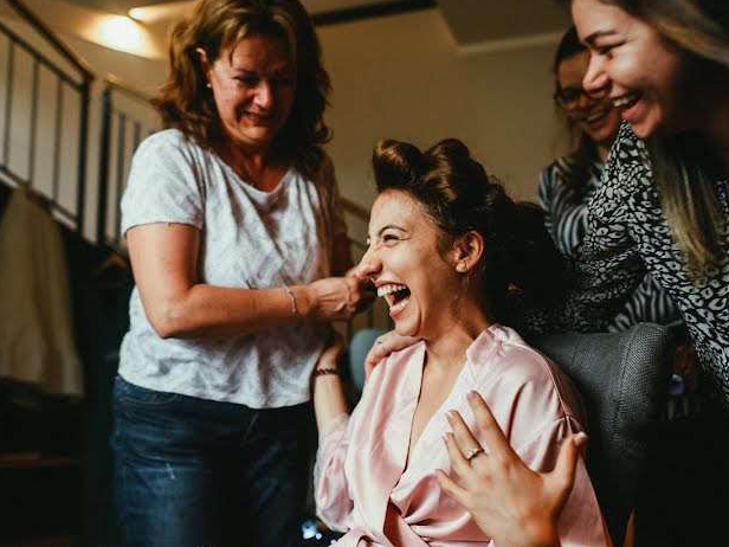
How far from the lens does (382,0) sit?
7248 mm

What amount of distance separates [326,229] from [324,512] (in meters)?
0.60

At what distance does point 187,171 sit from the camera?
1635 mm

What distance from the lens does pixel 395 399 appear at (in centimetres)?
158

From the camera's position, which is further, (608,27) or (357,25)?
(357,25)

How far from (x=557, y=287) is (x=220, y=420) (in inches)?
27.8

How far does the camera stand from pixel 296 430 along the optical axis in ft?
5.66

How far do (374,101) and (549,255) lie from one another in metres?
6.09

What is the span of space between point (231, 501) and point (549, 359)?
2.26 feet

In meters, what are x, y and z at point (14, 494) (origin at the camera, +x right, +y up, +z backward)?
(-1.79, -1.13, -4.36)

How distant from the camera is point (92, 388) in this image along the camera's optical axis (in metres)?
4.39

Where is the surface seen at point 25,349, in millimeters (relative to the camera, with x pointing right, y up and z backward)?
(-1668, -377, -4197)

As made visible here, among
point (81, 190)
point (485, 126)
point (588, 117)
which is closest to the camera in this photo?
point (588, 117)

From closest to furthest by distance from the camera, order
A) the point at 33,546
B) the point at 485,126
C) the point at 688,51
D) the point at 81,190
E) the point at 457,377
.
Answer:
the point at 688,51 < the point at 457,377 < the point at 33,546 < the point at 81,190 < the point at 485,126

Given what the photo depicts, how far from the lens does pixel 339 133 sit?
7607mm

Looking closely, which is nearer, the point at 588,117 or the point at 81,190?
the point at 588,117

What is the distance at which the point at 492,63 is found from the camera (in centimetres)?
698

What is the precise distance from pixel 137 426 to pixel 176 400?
0.34ft

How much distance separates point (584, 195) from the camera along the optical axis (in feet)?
7.13

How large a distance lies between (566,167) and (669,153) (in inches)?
37.6

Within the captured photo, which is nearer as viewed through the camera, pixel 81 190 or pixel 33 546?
pixel 33 546

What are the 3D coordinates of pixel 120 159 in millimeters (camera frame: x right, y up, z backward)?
(-1689, 789, -5907)

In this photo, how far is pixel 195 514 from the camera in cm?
158
